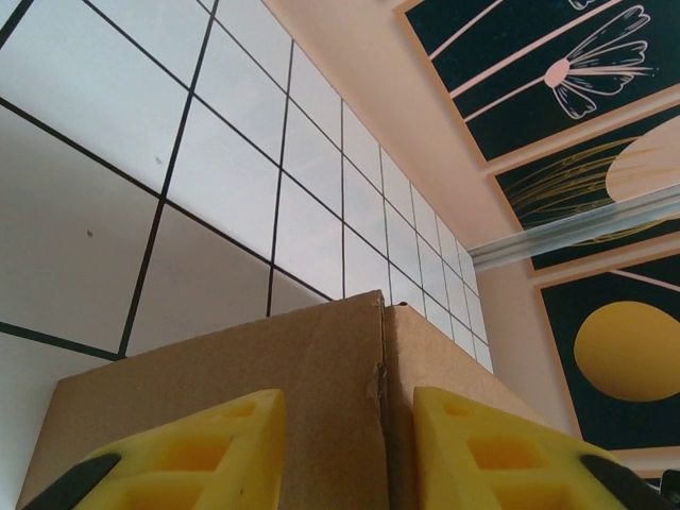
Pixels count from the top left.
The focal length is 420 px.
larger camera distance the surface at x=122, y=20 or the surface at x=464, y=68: surface at x=464, y=68
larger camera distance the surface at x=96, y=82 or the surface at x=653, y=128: surface at x=653, y=128
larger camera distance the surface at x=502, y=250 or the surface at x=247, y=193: surface at x=502, y=250
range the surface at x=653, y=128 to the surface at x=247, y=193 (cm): 67.0
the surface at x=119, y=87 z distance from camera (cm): 25.5
